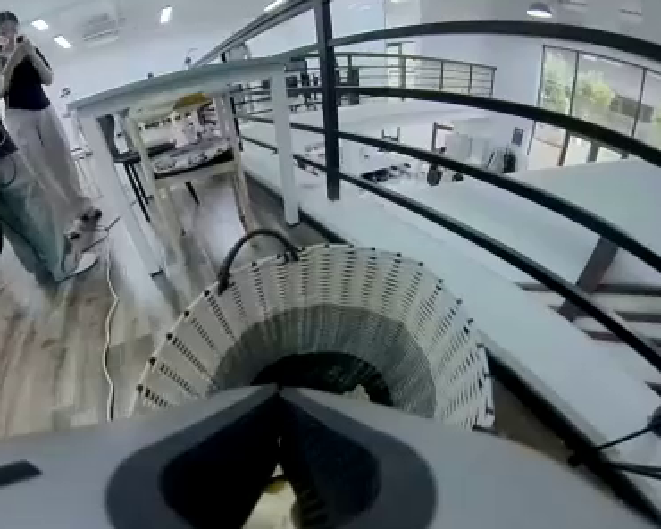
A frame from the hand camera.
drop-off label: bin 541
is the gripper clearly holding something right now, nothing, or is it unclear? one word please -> unclear
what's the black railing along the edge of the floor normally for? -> it keeps people from falling over the edge to the level below.
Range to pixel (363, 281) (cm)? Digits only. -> 48.8
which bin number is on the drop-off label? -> the label says bin 541.
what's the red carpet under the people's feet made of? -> there's no red carpet there, the floor looks like greyish-brown wood planks.
